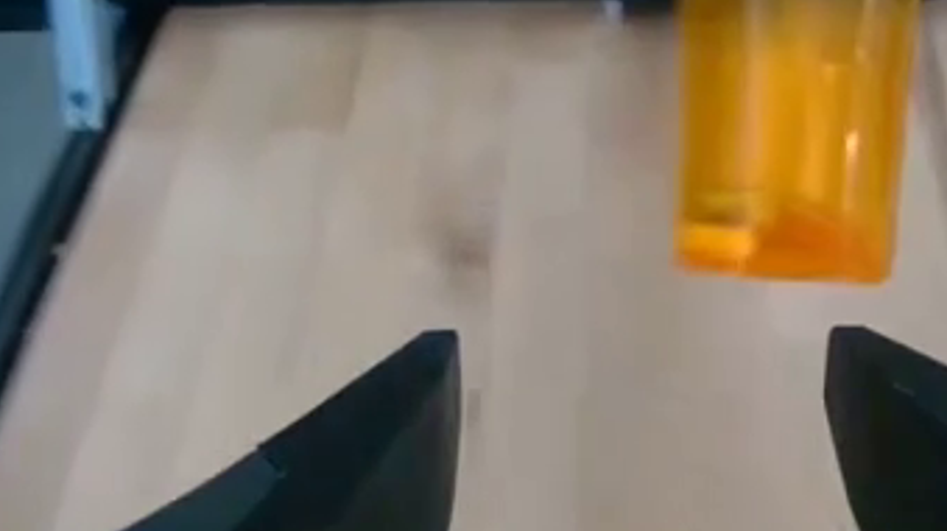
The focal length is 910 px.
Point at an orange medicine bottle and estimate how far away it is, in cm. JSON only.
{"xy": [803, 85], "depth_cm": 14.5}
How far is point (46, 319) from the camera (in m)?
0.465
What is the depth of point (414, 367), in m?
0.092
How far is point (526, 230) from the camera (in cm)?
48.0
